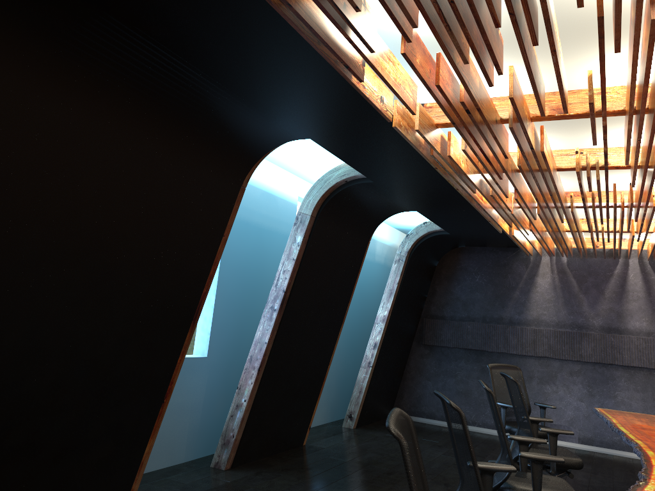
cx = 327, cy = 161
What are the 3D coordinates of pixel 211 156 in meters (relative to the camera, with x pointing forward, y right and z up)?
(4.49, -0.93, 0.04)

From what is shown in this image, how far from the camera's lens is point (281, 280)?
606 centimetres

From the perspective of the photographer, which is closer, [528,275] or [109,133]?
[109,133]

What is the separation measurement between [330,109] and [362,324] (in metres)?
7.05

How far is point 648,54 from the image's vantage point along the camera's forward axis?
2.64m

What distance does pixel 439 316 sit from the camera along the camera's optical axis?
1008cm

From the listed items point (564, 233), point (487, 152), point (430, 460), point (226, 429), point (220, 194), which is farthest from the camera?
point (564, 233)

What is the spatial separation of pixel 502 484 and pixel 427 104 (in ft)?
9.14

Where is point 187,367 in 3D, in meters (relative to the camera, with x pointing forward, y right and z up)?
(5.99, -1.49, -2.21)

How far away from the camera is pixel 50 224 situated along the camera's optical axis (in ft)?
11.3

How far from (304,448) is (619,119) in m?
5.30

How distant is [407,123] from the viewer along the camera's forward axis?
13.7 ft

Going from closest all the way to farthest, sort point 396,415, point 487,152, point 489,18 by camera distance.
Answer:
point 396,415, point 489,18, point 487,152

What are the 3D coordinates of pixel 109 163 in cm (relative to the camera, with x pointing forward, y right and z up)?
(370, -144, -2)

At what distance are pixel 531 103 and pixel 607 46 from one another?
626 millimetres

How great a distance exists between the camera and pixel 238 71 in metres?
3.57

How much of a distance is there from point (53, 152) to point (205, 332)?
3.64 meters

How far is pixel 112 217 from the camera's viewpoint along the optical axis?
382cm

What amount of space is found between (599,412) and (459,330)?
11.2 feet

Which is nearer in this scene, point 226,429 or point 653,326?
point 226,429

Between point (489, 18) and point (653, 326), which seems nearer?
point (489, 18)

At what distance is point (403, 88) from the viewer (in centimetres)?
345

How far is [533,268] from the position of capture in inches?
379
